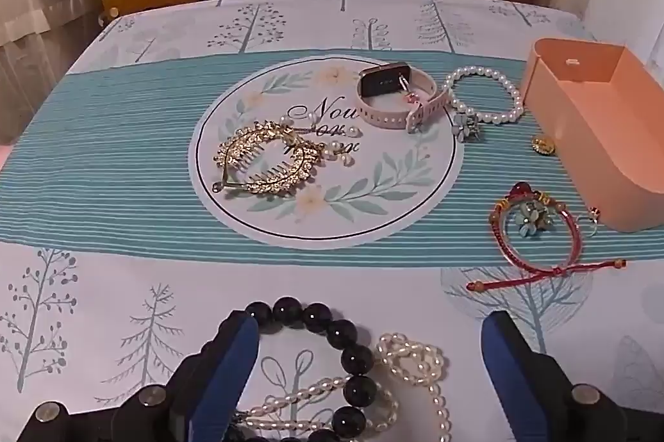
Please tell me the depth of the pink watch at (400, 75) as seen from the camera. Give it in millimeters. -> 308 millimeters
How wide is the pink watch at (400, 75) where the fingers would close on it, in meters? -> 0.071 meters
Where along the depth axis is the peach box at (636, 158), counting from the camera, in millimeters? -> 285 millimeters
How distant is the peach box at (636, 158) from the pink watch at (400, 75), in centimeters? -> 21.6 centimeters
